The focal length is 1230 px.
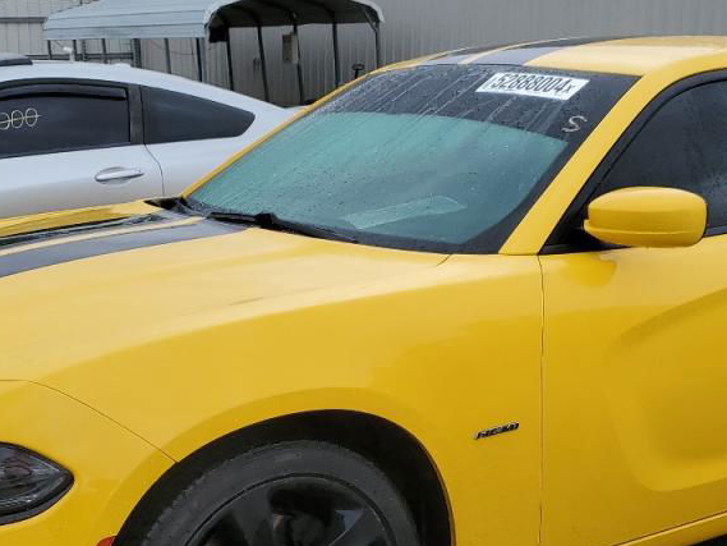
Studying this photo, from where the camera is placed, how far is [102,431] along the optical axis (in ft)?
7.55

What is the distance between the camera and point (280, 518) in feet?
8.58

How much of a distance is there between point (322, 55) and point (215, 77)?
9.88 feet

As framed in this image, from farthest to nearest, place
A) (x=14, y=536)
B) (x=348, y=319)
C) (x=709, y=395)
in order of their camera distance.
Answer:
(x=709, y=395), (x=348, y=319), (x=14, y=536)

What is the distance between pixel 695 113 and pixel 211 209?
1.36 m

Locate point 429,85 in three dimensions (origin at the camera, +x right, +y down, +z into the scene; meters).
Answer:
(0.20, -0.55, 3.69)

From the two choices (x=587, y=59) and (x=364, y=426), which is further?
(x=587, y=59)

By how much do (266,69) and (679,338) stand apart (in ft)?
63.9

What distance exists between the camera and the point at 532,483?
9.33 ft

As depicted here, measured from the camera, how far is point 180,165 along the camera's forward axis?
21.4 ft

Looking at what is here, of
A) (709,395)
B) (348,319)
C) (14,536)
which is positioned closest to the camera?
(14,536)

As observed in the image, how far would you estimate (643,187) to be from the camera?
306 centimetres

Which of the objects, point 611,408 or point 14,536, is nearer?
point 14,536

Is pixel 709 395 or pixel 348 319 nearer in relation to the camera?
pixel 348 319

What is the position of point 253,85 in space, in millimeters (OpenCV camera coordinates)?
(-1912, -3249, 22108)

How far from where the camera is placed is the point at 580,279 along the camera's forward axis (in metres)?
2.93

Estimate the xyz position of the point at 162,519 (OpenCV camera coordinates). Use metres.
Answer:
(-0.39, 0.48, 2.36)

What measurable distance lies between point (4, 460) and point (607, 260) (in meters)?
1.50

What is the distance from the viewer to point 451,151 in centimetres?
329

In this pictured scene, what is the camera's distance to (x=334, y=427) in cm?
263

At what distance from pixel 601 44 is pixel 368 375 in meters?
1.63

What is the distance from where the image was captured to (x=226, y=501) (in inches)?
95.7

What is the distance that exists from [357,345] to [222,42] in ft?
68.1
